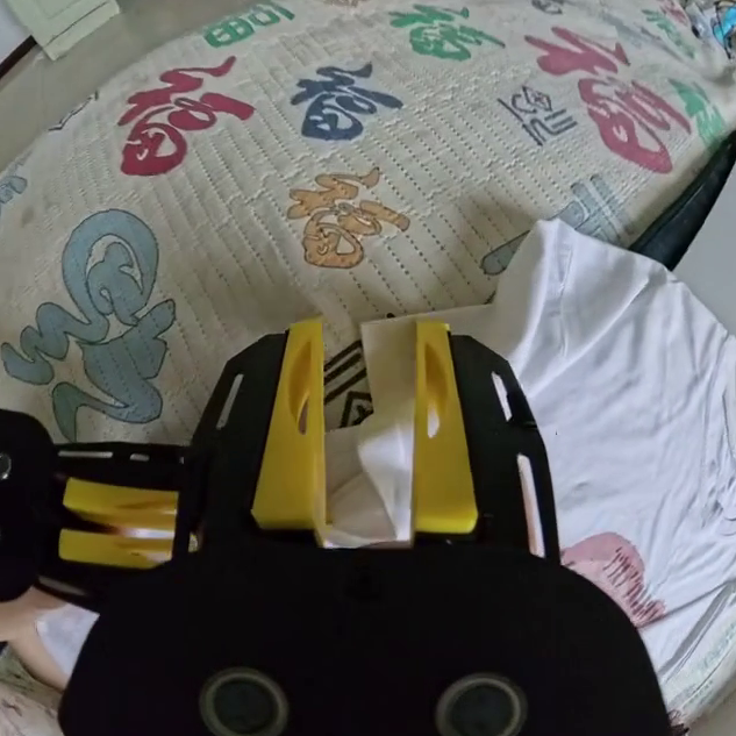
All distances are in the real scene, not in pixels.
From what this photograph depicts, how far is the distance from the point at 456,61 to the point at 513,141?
0.11 metres

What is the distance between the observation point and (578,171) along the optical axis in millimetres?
225

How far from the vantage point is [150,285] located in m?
0.20

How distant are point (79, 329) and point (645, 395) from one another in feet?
1.40

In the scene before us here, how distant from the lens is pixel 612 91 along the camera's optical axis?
0.24 metres

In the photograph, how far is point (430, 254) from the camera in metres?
0.21

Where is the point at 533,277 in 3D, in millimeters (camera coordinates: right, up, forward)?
(103, 55, 184)

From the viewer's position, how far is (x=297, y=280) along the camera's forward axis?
211 millimetres

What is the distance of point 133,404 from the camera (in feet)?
0.65

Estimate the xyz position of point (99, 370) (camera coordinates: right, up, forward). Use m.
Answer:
(-0.203, -0.007, 0.199)

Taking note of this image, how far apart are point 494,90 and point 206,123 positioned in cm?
26.9

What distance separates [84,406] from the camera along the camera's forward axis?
0.643 feet

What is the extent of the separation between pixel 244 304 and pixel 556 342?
0.667 feet

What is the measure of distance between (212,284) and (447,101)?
0.25m

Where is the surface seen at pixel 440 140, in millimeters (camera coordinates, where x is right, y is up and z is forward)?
(59, 181, 219)

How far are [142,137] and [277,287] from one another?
208mm

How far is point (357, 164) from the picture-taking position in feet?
0.71

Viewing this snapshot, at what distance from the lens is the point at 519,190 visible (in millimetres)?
220
